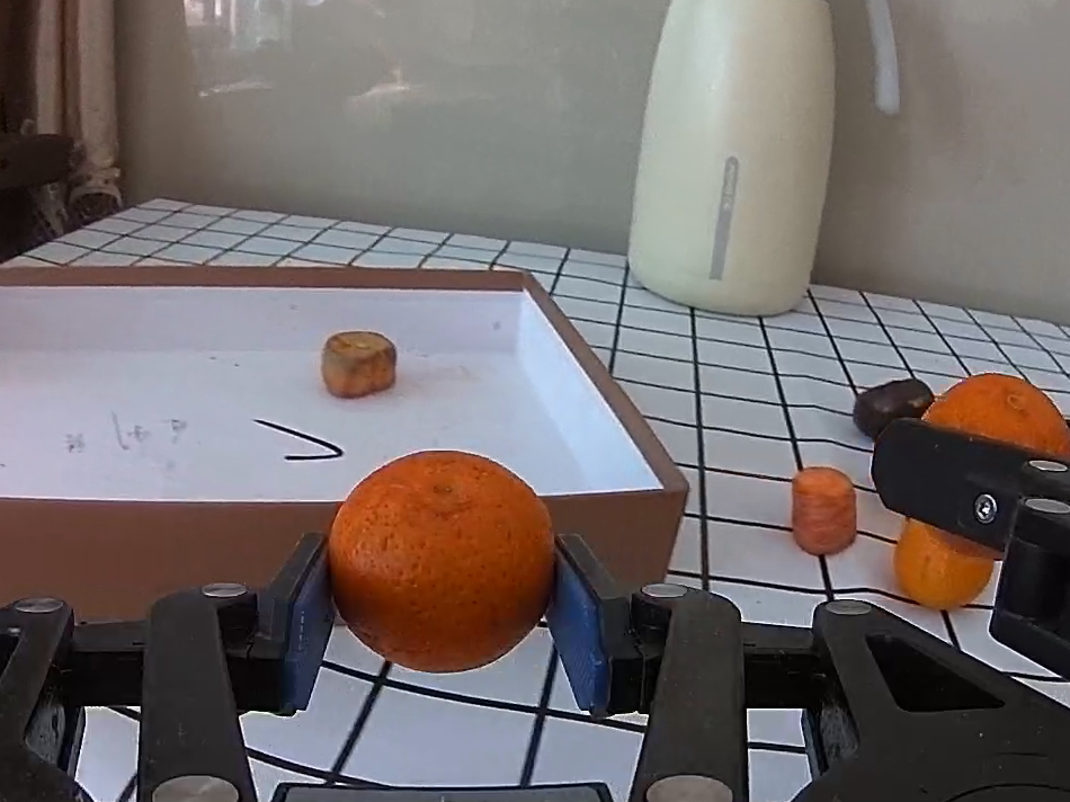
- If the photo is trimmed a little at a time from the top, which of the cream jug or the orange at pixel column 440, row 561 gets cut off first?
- the cream jug
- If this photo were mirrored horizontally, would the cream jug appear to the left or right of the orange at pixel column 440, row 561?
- left
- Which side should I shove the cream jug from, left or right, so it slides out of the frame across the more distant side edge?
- right
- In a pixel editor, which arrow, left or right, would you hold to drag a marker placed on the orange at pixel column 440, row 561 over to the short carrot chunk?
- right
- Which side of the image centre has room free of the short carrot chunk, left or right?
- left
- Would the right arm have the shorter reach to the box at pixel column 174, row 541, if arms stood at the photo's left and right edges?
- no
